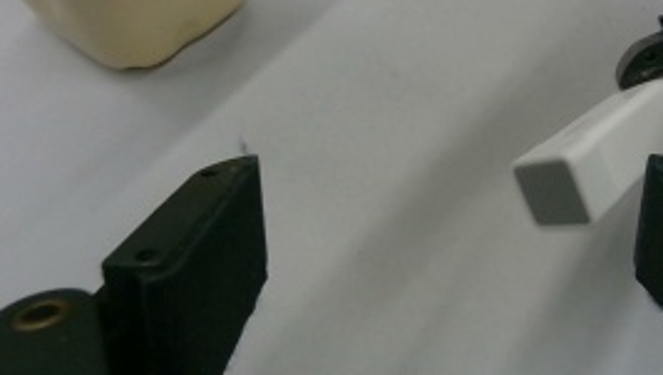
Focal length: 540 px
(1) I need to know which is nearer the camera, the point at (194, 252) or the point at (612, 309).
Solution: the point at (194, 252)
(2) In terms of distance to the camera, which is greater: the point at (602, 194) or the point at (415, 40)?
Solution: the point at (415, 40)
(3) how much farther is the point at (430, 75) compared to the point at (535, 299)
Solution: 2.3 inches
